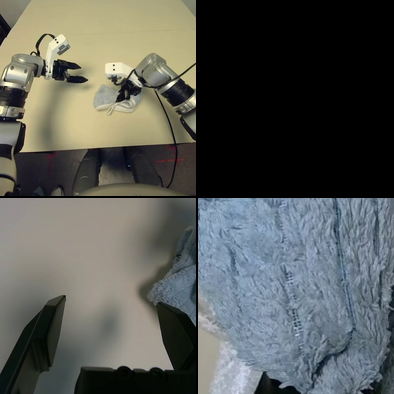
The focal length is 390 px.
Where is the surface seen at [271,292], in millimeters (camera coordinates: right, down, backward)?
(-7, -1, -108)

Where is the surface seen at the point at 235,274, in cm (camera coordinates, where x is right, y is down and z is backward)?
(-1.7, -0.6, -11.2)

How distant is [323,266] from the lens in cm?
10.7

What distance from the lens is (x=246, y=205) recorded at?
115mm

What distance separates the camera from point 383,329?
0.350 feet

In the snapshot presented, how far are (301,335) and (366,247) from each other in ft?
0.099

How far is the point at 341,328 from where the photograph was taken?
104mm

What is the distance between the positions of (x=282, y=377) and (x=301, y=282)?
0.026 metres

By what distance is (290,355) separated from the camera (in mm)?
104

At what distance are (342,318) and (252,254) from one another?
0.102ft

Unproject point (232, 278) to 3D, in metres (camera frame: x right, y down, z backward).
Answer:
(-0.018, -0.005, -0.112)

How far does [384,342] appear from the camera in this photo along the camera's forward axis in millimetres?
107

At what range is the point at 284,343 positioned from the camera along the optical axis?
105mm

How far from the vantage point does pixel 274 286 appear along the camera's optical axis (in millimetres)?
108

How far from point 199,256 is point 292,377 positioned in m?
0.044

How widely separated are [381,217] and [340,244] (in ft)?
0.046

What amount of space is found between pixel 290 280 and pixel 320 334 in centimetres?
1.7

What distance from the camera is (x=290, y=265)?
0.109m
